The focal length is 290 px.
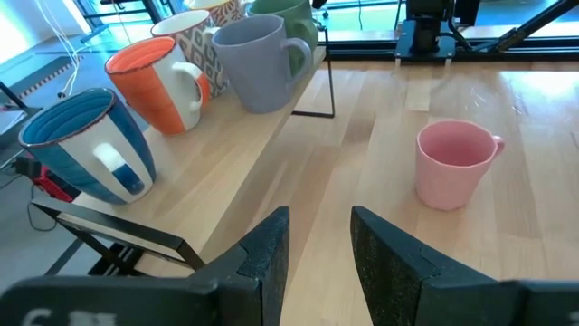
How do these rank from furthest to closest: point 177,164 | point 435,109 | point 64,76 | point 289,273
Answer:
point 64,76, point 435,109, point 289,273, point 177,164

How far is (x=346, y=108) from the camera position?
61.1cm

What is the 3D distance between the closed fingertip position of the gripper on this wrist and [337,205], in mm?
347

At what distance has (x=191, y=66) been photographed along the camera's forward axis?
0.33m

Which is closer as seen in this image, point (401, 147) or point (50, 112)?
point (50, 112)

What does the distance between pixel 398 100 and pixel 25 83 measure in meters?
4.25

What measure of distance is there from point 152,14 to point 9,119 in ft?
5.57

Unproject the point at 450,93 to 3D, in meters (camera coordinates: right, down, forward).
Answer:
(0.317, -0.145, 0.584)

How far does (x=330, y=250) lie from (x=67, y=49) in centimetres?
476.7

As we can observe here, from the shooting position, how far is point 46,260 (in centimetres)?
165.3

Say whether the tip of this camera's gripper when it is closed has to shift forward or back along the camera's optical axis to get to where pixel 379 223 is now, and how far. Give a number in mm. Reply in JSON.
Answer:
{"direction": "back", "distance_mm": 20}

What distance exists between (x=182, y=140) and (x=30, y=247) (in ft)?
6.70

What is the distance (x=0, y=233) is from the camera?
187.9cm

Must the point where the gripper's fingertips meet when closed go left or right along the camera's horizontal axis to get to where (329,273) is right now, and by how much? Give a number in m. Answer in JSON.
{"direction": "right", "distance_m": 0.039}

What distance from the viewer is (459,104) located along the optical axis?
0.56m

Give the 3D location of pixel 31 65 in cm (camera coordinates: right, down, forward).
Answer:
(-324.4, -124.7, 360.2)

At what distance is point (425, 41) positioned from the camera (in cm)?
65.3

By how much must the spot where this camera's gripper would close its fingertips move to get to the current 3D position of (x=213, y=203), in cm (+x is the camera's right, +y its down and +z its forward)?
(-9.0, 1.9, 18.8)

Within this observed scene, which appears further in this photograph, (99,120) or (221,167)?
(221,167)

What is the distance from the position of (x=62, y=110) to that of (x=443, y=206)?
472mm

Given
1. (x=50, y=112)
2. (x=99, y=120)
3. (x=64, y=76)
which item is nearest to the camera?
(x=99, y=120)

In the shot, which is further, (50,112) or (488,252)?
(488,252)

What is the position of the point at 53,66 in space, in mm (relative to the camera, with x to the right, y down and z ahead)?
(-2878, -1200, 3494)

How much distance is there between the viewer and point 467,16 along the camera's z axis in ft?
3.17

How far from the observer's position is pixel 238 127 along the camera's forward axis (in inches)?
14.95

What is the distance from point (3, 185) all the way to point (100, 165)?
286.7 centimetres

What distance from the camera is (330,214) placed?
44.1cm
